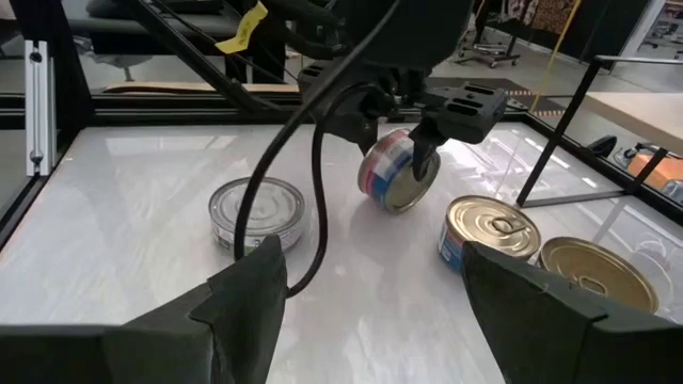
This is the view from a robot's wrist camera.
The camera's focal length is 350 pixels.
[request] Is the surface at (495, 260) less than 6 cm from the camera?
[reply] No
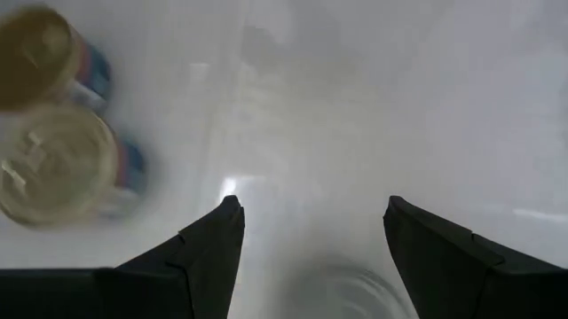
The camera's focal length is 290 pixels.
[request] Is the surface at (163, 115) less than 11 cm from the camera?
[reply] No
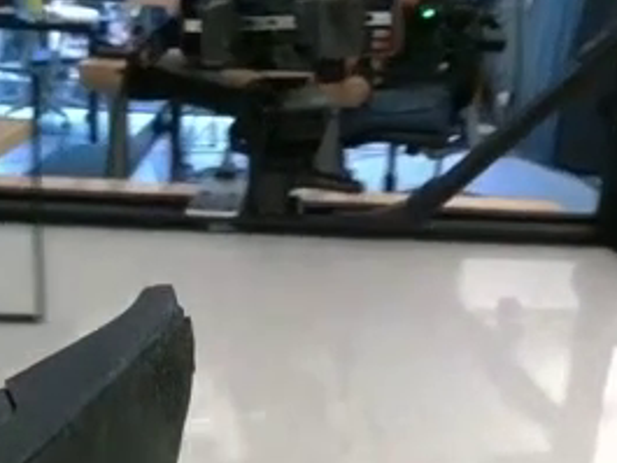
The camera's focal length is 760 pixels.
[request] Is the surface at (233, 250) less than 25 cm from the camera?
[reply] No
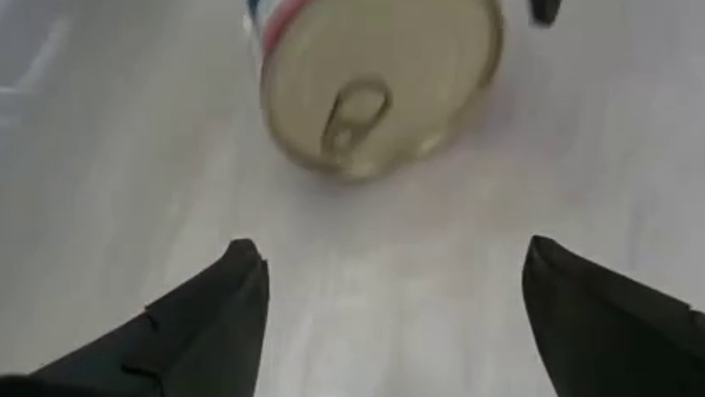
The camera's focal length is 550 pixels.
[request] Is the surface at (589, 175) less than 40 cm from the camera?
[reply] Yes
